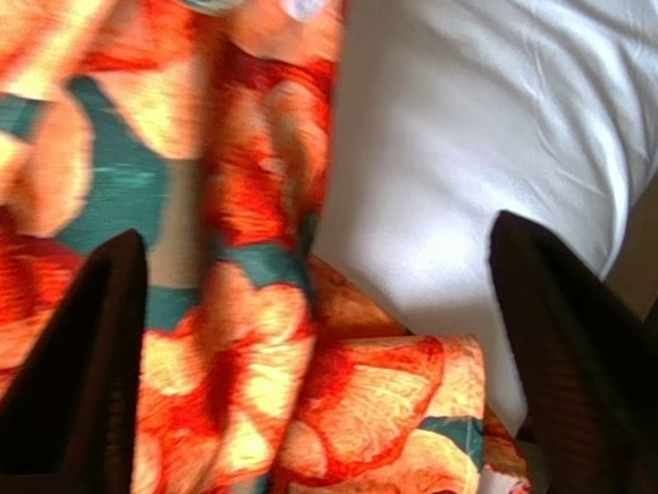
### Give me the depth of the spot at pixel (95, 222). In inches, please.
12.1 inches

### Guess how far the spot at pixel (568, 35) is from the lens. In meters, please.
0.408 meters

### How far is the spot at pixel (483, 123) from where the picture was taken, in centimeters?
38.5 centimeters

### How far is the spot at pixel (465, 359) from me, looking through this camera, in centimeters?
32.6 centimeters

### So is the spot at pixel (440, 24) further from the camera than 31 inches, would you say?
no

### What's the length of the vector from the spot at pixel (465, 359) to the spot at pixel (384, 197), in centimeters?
8.9 centimeters

